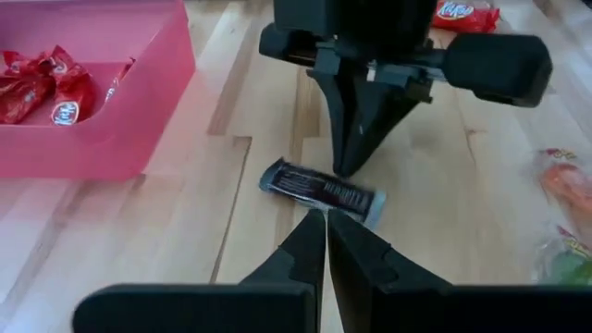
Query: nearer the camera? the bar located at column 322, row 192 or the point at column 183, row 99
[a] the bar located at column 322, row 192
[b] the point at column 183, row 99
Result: [a] the bar located at column 322, row 192
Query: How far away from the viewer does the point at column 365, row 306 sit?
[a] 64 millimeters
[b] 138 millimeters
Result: [a] 64 millimeters
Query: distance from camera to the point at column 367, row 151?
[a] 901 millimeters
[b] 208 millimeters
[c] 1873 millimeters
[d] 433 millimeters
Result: [b] 208 millimeters
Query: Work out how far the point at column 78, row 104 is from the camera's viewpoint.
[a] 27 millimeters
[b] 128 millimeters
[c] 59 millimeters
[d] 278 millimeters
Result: [d] 278 millimeters
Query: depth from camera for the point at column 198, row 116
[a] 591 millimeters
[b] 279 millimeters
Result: [b] 279 millimeters
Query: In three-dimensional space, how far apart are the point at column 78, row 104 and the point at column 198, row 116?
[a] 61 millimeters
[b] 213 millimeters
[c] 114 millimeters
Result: [c] 114 millimeters
